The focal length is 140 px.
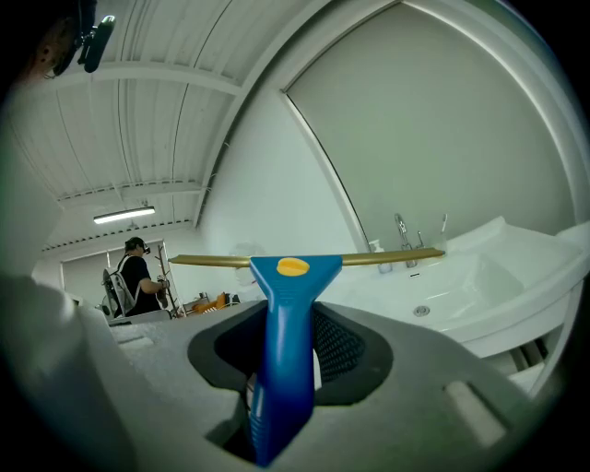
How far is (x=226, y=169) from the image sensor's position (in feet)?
5.67

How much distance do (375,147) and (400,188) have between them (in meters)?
0.29

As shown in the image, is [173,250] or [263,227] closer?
[263,227]

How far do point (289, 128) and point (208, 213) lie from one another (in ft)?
8.21

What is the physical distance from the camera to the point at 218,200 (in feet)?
6.87

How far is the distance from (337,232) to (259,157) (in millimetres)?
1013

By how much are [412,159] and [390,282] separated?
2.206 ft

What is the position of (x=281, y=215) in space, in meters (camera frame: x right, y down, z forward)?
(-0.109, -0.163, 1.147)

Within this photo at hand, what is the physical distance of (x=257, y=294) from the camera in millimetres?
1365

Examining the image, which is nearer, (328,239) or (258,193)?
(328,239)

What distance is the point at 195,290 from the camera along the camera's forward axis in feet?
10.48

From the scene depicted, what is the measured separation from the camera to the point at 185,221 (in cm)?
337.5

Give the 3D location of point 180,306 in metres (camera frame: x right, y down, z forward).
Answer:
(-3.062, 1.923, 2.855)

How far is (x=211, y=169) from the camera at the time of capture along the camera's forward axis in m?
1.82

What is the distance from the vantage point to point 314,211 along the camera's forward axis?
919 mm

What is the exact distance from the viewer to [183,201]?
2.51 m

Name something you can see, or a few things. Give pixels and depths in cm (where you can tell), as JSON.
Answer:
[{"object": "blade", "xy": [387, 260], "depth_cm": 12.9}, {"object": "person", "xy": [135, 281]}]

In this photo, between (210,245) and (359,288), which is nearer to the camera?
(359,288)
